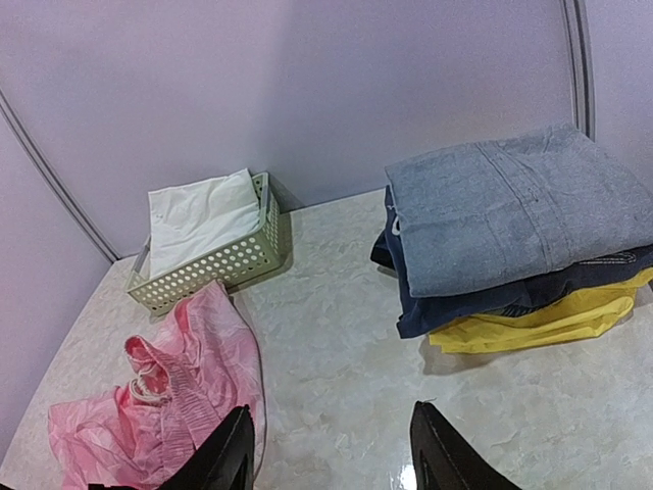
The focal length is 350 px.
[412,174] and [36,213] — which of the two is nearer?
[412,174]

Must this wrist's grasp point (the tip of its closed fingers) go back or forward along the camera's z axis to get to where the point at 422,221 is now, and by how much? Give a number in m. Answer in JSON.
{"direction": "forward", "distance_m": 0.217}

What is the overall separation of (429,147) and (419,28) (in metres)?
0.21

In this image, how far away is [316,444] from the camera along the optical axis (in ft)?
1.02

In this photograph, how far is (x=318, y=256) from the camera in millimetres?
540

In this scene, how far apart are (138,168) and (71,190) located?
28.6cm

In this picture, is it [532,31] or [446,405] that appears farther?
[532,31]

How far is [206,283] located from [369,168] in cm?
34.8

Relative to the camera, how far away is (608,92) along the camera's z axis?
0.37 meters

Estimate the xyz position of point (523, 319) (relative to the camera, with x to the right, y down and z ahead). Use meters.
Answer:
(0.195, 0.075, 0.304)

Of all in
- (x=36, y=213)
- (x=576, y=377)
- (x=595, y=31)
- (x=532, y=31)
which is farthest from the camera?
(x=36, y=213)

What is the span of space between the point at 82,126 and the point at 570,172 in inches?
35.70

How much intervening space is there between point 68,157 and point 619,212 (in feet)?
3.45

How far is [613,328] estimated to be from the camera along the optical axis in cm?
26.3

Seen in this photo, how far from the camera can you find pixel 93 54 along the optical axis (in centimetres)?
51.9

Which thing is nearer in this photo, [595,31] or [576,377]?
[576,377]

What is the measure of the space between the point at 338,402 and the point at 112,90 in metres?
0.70

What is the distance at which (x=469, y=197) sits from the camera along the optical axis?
12.43 inches

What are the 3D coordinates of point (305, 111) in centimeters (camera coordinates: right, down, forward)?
(-3.8, -22.5, 56.5)

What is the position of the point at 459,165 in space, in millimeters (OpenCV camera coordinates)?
(145, -86, 359)

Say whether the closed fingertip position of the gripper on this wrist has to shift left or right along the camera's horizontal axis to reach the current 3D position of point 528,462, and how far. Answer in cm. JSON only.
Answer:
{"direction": "right", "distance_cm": 16.7}

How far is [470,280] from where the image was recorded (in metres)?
0.26

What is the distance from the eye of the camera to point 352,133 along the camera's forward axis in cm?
57.8

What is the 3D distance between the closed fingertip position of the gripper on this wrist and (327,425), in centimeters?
26.6

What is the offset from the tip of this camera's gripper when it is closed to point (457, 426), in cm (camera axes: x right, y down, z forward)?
(11.7, 11.3, 17.9)

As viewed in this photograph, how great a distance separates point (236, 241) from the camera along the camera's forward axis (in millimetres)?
504

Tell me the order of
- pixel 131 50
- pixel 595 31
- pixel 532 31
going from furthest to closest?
pixel 131 50
pixel 532 31
pixel 595 31
